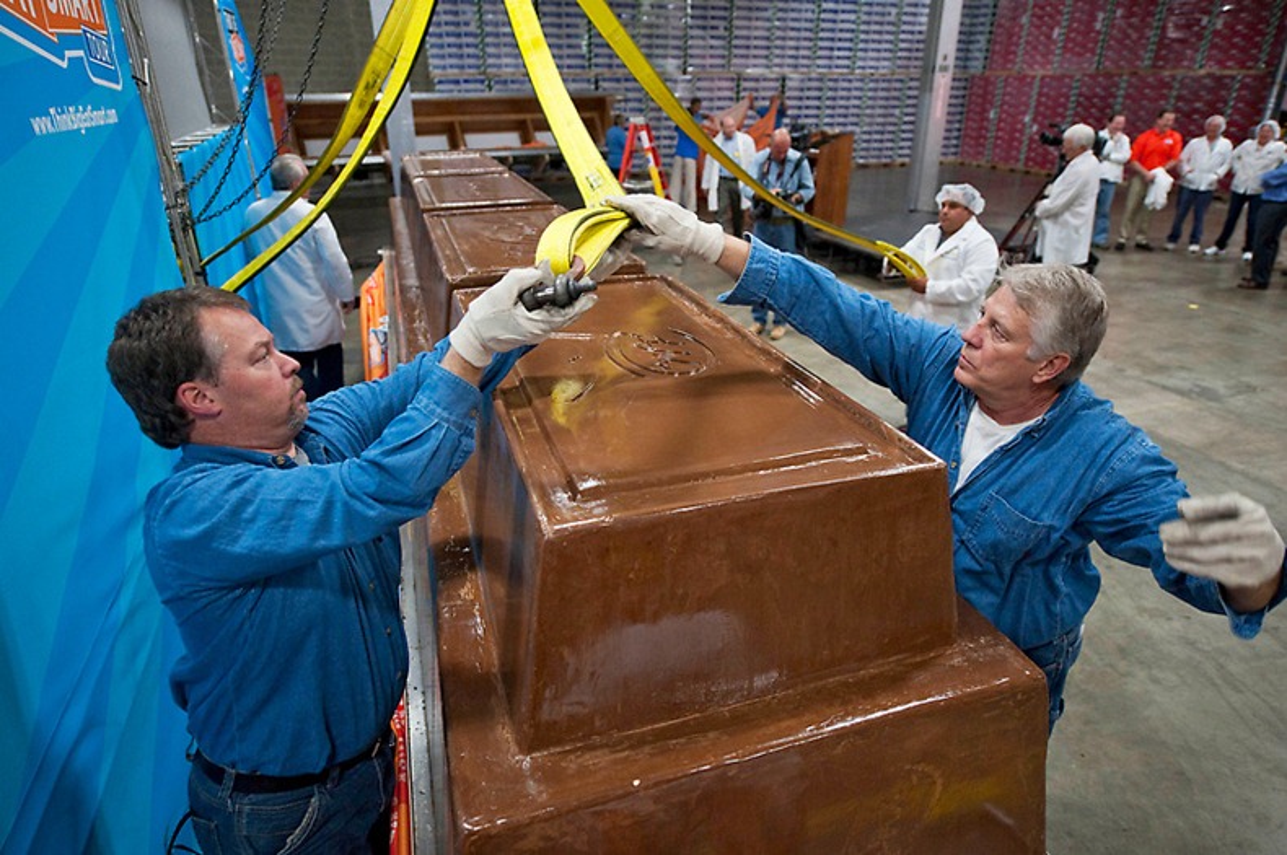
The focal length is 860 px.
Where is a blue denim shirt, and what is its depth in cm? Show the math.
Pixel: (303, 570)
Endpoints: (212, 759), (443, 342)
Size in pixels = √((443 - 212)² + (759 - 342)²) = 477 px
Actual size ≈ 79.5 cm
Distance = focal length × actual size / size in pixels = 860 × 79.5 / 477 = 143.3 cm
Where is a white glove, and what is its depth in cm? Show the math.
Pixel: (510, 318)
Endpoints: (452, 344), (590, 293)
Size in pixels = √((590 - 452)² + (344 - 293)²) = 147 px
Actual size ≈ 24.0 cm
Distance = focal length × actual size / size in pixels = 860 × 24.0 / 147 = 140.4 cm
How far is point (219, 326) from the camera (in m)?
1.409
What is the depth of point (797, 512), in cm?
128.2
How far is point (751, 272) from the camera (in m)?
1.903
